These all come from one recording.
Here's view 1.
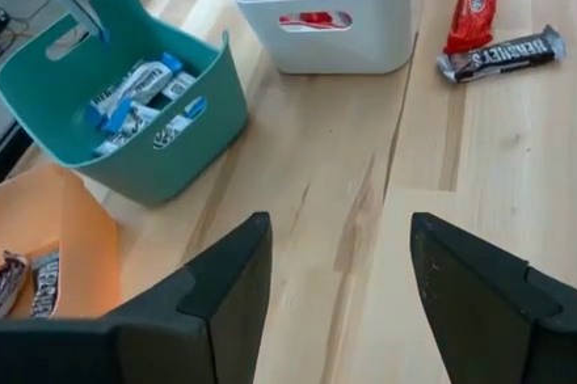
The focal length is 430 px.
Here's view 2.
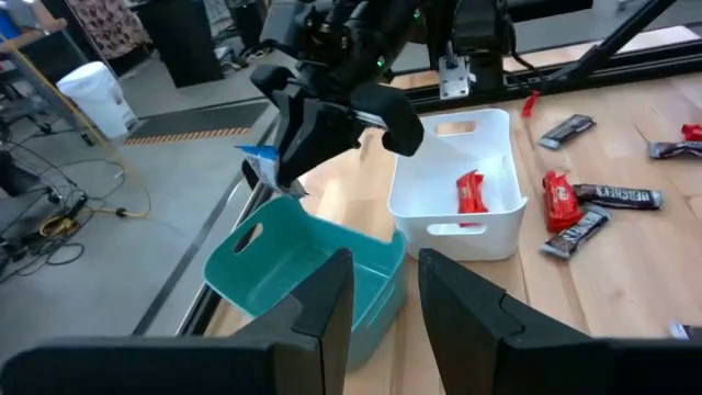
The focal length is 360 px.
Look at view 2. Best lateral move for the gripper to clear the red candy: left.
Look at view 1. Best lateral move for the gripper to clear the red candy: left.
